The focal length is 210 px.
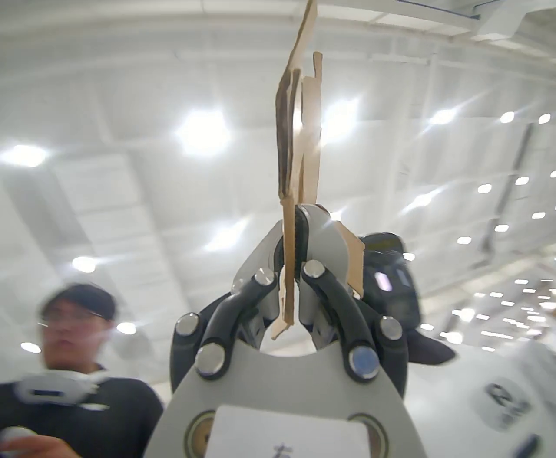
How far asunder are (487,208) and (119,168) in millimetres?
9115

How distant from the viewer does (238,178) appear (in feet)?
15.092

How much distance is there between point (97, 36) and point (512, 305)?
34.612 ft

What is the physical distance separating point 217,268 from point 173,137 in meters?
3.166

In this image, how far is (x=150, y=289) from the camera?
4909 mm

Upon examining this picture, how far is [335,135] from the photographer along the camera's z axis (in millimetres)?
4671

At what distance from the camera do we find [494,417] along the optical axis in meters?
0.245

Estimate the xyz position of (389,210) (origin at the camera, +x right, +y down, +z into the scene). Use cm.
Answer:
(266.2, -27.7, 542.6)

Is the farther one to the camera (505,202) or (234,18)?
(505,202)

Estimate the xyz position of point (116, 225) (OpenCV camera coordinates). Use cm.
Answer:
(-374.1, 10.8, 428.5)

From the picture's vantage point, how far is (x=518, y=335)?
434.4 cm

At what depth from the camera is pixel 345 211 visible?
5279 mm

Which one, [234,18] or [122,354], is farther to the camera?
[122,354]

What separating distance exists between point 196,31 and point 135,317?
657.7 centimetres

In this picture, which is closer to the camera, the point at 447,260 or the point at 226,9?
the point at 226,9

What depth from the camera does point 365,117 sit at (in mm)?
4663

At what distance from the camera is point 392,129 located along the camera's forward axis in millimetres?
4798

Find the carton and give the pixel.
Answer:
(299, 130)
